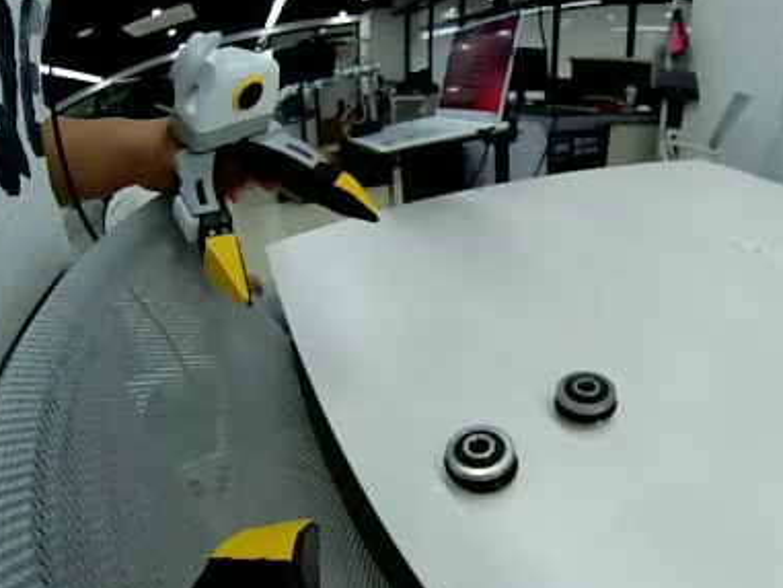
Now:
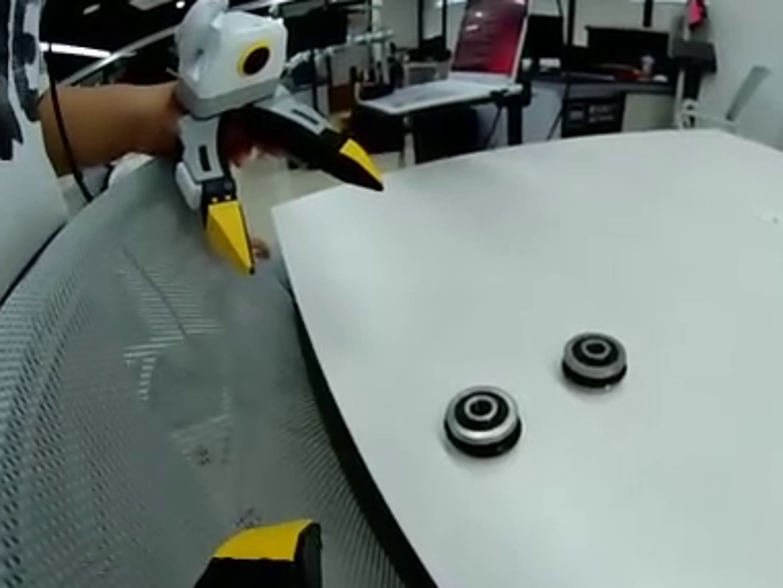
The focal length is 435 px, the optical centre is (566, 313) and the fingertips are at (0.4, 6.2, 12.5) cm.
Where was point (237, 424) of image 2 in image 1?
[237, 457]
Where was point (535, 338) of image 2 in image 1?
[525, 377]
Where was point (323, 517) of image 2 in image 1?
[324, 542]
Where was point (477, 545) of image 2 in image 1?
[479, 576]
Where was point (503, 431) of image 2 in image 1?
[500, 467]
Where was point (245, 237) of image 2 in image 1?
[242, 270]
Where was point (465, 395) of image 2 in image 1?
[463, 434]
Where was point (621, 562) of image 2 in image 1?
out of view
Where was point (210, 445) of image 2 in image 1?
[211, 477]
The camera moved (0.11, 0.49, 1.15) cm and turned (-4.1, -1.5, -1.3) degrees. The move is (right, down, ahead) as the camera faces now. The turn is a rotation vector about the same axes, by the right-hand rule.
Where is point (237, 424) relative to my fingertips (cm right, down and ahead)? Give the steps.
Match in image 1: (237, 457)
Lens distortion: too large to triangulate
Depth by eye ≈ 20.4 cm
Right of the camera ≈ -20.2 cm
Down from the camera ≈ 6.8 cm
From the fingertips = (right, down, depth) - fingertips = (-20.2, 6.8, 20.4) - (0.4, 6.2, 12.5) = (-20.6, 0.6, 7.9) cm
Is that point where the fingertips would close? no
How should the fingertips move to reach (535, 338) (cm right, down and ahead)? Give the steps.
Match in image 1: (525, 377)
Lens distortion: small
Corrected for the turn = (525, 377) rotated by (4.1, 1.5, 1.3) degrees = (536, 345)
Parallax in y = 345 - 338 = 7 px, too small to triangulate
Depth by eye ≈ 32.3 cm
Right of the camera = (x - centre x) × depth / focal length = (535 - 566) × 32.3 / 435 = -2.3 cm
Down from the camera = (y - centre y) × depth / focal length = (338 - 313) × 32.3 / 435 = 1.9 cm
From the fingertips = (right, down, depth) - fingertips = (-2.3, 1.9, 32.3) - (0.4, 6.2, 12.5) = (-2.7, -4.3, 19.8) cm
Is that point where the fingertips would close? no
